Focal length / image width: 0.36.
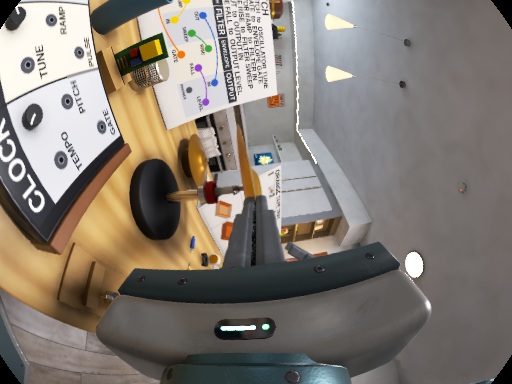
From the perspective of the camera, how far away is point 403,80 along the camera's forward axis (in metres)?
1.40

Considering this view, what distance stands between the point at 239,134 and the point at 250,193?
0.11 meters

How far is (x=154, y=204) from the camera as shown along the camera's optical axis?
0.24 m

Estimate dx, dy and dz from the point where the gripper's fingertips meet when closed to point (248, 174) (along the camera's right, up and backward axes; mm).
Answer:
(-13, 45, -102)

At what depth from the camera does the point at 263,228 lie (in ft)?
0.42

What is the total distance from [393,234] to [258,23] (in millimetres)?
2934

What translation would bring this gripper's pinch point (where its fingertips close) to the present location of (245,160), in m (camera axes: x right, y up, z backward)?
(-0.018, 0.068, -0.091)

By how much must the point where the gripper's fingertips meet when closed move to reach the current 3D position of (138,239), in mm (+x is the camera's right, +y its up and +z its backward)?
(-172, -53, -14)

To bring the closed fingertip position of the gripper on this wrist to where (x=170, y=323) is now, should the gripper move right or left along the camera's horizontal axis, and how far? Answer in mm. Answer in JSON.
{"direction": "left", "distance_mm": 30}

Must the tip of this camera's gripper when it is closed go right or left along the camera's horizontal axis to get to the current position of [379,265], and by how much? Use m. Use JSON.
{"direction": "right", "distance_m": 0.050}

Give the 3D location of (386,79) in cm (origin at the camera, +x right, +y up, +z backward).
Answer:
(177.0, 152.6, -169.9)

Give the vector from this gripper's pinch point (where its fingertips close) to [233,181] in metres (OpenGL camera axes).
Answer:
(-0.492, 0.245, -3.766)

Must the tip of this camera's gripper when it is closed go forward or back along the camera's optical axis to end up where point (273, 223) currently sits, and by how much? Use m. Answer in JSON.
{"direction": "back", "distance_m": 0.073}

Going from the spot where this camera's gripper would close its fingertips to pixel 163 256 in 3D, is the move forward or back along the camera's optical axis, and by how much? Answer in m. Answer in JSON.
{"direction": "forward", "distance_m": 0.075}

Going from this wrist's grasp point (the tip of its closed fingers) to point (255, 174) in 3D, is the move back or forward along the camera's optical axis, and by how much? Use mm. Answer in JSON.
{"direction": "forward", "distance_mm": 56}

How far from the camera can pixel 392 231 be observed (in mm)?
2164

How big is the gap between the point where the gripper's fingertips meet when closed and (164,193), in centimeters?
16.2

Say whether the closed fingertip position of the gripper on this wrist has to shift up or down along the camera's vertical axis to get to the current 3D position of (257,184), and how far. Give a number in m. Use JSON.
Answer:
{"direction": "up", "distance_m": 0.026}

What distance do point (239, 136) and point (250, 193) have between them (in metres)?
0.10

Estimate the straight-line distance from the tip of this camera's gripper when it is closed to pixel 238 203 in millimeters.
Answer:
382
